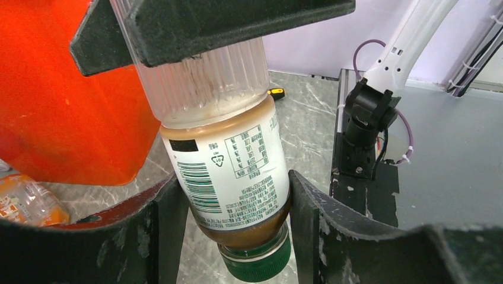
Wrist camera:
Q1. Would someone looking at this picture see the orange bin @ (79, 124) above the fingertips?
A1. yes

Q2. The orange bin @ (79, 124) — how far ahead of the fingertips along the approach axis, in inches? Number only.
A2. 6.6

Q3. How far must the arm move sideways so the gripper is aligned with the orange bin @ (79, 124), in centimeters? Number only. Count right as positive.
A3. -24.1

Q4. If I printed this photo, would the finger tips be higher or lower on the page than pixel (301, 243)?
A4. higher

